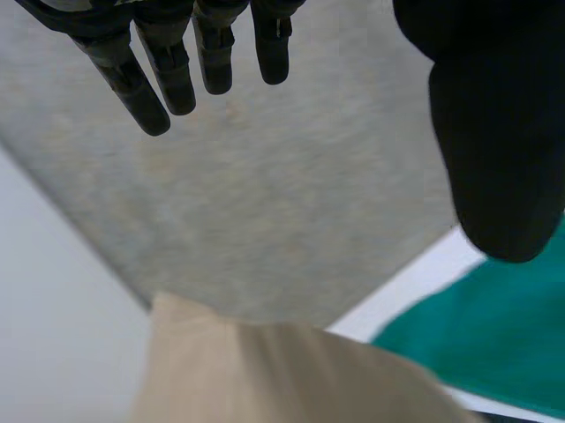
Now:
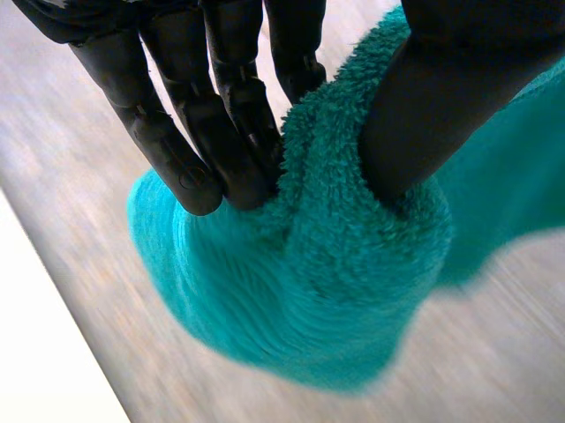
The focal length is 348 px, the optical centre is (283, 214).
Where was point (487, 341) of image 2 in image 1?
[382, 156]
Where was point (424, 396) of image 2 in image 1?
[331, 198]
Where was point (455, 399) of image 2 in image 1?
[354, 200]
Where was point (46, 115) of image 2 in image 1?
out of view
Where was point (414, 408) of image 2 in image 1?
[322, 207]
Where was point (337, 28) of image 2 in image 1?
out of view
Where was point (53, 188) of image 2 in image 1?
out of view
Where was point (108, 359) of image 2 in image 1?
[36, 175]
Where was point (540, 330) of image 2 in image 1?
[421, 149]
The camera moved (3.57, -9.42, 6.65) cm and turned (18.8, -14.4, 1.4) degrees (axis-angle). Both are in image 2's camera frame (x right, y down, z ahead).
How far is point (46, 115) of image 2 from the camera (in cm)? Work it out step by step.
In image 1: out of view, so can't triangulate
Depth ≈ 66.4 cm
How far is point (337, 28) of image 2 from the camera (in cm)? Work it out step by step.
In image 1: out of view, so can't triangulate
Depth ≈ 59.2 cm
